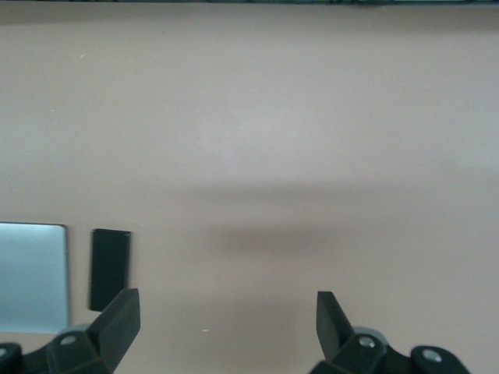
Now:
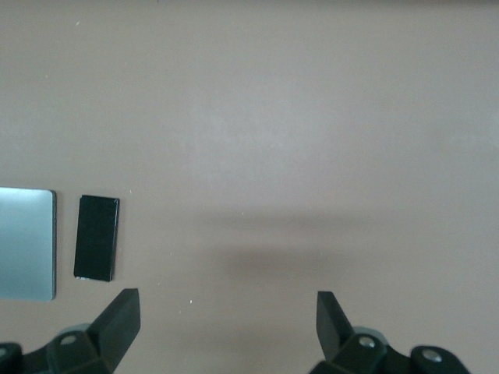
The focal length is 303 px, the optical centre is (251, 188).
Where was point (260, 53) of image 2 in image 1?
[269, 84]
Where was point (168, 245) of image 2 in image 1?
[181, 277]
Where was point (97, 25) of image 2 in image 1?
[102, 57]
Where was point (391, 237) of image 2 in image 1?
[401, 264]
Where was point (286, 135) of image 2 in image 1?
[297, 167]
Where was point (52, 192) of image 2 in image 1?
[63, 226]
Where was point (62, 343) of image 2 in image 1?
on the gripper
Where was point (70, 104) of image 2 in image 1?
[78, 137]
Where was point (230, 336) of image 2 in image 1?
[244, 363]
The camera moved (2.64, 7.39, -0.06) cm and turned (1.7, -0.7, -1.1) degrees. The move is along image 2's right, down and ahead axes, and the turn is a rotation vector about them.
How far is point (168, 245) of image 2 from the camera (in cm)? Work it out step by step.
In image 1: (181, 277)
Lens distortion: small
Corrected for the turn = (181, 277) rotated by (-1.7, 0.7, 1.1) degrees = (182, 285)
Shift in y = 285 − 245 = 40 px
Pixels from centre = 285 − 188 = 97 px
Depth = (focal length × move down − pixels from centre × move ahead) / shift = (303 × 7.39 − 97 × (-0.06)) / 40 = (2239.17 − (-5.82)) / 40 = 2244.99 / 40 = 56.1 cm
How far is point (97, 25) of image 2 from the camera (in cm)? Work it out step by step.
In image 1: (102, 57)
Lens distortion: small
Corrected for the turn = (102, 57) rotated by (-1.7, 0.7, 1.1) degrees = (111, 66)
Shift in y = 66 − 25 = 41 px
Pixels from centre = 66 − 188 = -122 px
Depth = (focal length × move down − pixels from centre × move ahead) / shift = (303 × 7.39 − (-122) × (-0.06)) / 41 = (2239.17 − 7.32) / 41 = 2231.85 / 41 = 54.4 cm
